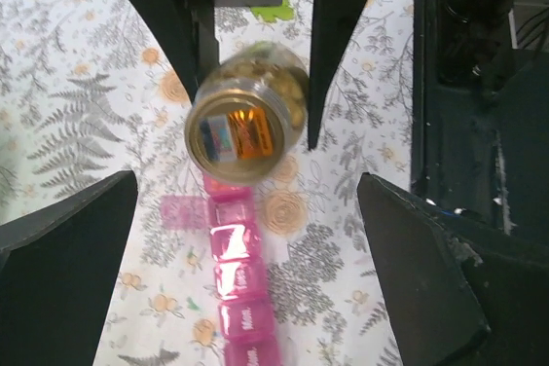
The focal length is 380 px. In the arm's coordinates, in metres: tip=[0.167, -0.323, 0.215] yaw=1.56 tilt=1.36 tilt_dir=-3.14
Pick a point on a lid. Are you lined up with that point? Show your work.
Lid: at (234, 131)
Going straight down, the gripper lands at: (247, 182)
Offset right in the image ≈ -0.003 m
Offset up in the image ≈ 0.013 m
Image right, in the arm's axes = (cos(yaw), sin(yaw)) = (cos(1.56), sin(1.56)) = (0.011, 1.000)
Image up, in the arm's axes = (-sin(yaw), cos(yaw)) = (-1.000, 0.011)
Move = offset right × image right + offset up × image up = -0.003 × (0.011, 1.000) + 0.013 × (-1.000, 0.011) = (-0.013, -0.003) m
Target = tip + move = (0.167, -0.323) + (-0.013, -0.003) = (0.154, -0.326) m
Distance to move = √((-0.013)² + (-0.003)²) = 0.013 m
Lined up (within 0.02 m)? 0.013 < 0.02, so yes
